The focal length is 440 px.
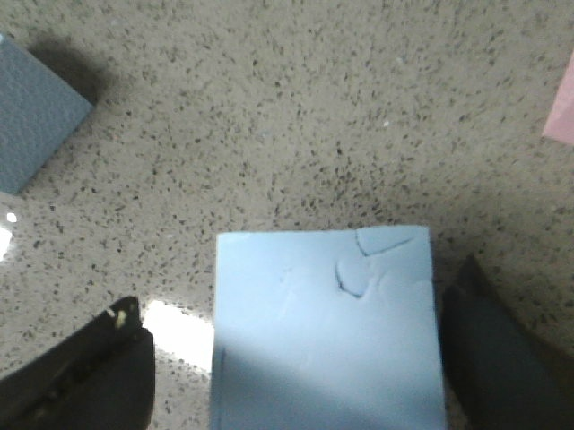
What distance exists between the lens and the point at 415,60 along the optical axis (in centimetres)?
19.6

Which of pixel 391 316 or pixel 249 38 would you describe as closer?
pixel 391 316

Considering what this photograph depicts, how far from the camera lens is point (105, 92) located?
0.728 ft

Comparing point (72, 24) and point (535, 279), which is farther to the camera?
point (72, 24)

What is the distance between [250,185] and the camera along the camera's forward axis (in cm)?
19.5

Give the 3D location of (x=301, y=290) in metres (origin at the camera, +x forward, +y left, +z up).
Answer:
(0.118, -0.005, -0.023)

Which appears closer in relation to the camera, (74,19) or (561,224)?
(561,224)

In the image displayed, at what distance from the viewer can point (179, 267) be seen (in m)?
0.192

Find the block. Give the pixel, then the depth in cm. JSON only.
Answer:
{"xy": [325, 327], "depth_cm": 11.4}

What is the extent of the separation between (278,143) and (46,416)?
14.5 cm

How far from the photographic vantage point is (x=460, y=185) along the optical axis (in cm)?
17.9

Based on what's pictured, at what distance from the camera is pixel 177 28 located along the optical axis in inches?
8.81

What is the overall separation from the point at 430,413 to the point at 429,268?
34 millimetres

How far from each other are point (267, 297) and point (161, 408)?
9.3 centimetres

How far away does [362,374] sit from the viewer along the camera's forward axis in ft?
0.359

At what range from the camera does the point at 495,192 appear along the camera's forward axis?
176 mm

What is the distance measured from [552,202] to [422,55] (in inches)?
3.19

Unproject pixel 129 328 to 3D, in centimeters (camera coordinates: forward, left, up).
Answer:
(10.3, 3.6, -2.9)
